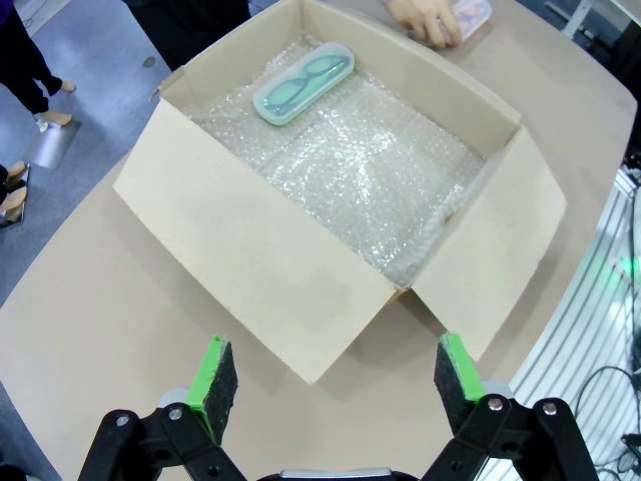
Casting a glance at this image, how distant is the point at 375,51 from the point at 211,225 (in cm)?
31.7

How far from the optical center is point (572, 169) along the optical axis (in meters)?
0.467

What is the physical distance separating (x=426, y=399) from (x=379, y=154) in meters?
0.307

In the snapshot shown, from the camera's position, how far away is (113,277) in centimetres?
41.9

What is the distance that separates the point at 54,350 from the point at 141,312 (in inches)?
6.17

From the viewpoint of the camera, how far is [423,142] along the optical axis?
463 millimetres

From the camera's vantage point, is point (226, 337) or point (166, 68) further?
point (166, 68)

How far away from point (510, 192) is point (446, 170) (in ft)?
0.383

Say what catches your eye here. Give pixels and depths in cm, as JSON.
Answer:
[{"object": "mint case", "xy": [303, 86], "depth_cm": 45.9}]

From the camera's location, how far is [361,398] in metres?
0.381

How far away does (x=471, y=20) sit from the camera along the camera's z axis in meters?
0.554

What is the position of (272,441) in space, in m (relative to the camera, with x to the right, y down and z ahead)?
(-0.054, 0.220, 0.367)

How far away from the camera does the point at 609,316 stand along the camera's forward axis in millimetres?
550

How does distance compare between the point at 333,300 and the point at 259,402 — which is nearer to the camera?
the point at 333,300

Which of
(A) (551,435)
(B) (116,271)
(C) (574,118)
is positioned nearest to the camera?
(A) (551,435)

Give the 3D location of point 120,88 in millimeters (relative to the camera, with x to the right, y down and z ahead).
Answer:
(-1078, -849, 1626)

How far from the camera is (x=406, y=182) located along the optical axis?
1.463 feet

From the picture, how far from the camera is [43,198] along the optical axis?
4.729 ft
